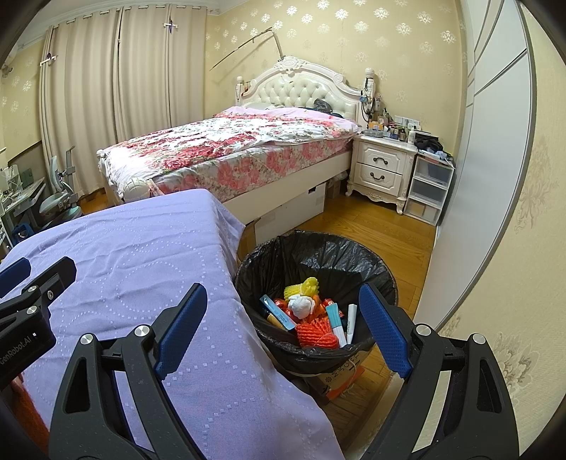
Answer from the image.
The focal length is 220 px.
Prompt: The trash near column 311, row 317 and the bin near column 279, row 254: distance?
Response: roughly 14.0 cm

Prompt: The spot at column 383, row 71 and the spot at column 221, row 55: distance?
Response: roughly 248.3 cm

Prompt: The spot at column 423, row 309 and the spot at column 384, row 80: distance?
Response: roughly 196.3 cm

Prompt: The spot at column 271, row 101 and the spot at column 405, row 284: distance?
Response: roughly 239.5 cm

Prompt: What is the distance between the camera and the trash near column 311, row 317?
Response: roughly 39.2 cm

